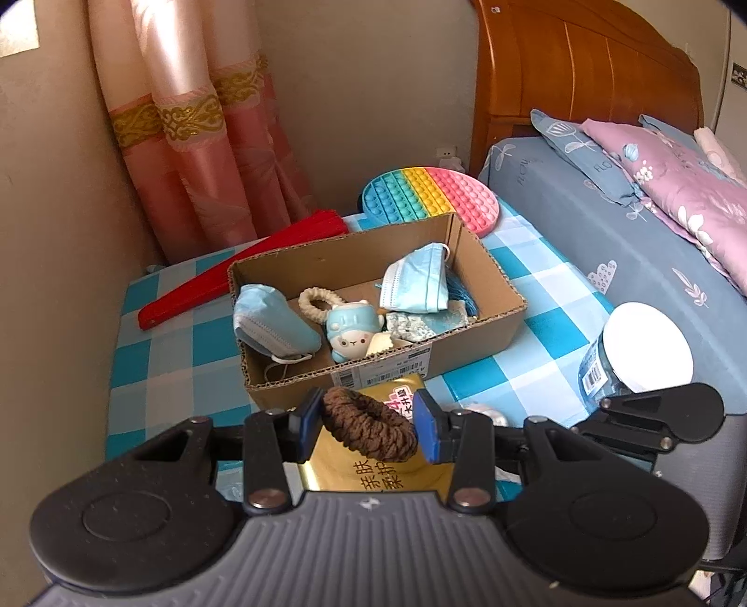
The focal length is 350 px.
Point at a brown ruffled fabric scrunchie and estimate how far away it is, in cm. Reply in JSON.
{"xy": [369, 425], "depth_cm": 12.4}
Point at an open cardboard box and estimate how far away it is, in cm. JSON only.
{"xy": [481, 336], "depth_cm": 27.1}
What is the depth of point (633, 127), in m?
0.735
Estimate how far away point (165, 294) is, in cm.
38.1
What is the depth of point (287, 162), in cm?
92.2
